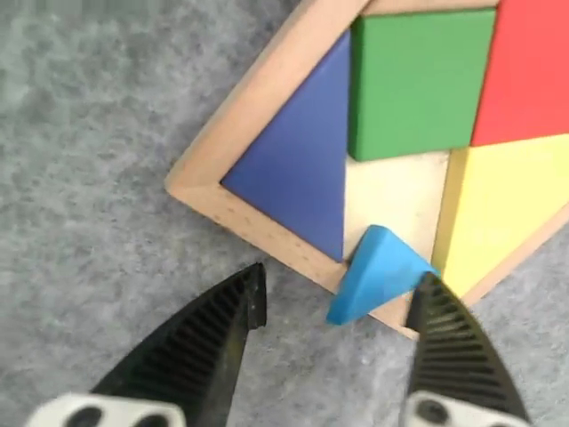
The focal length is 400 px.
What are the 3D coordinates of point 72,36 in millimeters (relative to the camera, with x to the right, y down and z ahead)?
(-50, -40, 91)

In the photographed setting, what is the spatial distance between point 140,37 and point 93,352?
101 millimetres

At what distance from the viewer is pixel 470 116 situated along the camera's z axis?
0.387ft

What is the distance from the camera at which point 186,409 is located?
0.078m

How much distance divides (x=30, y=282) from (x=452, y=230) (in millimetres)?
134

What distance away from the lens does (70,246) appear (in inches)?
4.50

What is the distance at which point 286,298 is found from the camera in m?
0.146

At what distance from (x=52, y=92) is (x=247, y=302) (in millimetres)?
74

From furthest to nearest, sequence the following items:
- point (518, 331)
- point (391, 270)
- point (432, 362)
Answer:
1. point (518, 331)
2. point (391, 270)
3. point (432, 362)

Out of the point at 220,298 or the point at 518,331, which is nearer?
the point at 220,298

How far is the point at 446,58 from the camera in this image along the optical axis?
10.7cm

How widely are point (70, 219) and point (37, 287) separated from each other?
25mm

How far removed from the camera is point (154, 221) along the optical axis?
4.63 inches

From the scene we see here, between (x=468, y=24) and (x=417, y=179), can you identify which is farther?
(x=417, y=179)

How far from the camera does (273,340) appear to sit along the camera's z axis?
0.505 feet

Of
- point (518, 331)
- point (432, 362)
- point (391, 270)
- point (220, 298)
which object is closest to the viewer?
point (432, 362)

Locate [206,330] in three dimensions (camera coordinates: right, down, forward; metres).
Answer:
(-0.021, 0.029, 0.100)

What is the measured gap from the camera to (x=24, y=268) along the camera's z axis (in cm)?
11.4

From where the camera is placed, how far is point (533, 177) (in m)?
0.138

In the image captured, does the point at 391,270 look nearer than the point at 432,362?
No

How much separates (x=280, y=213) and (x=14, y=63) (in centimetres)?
7.4

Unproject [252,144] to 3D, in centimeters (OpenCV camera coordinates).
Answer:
(-1.1, -1.8, 10.6)
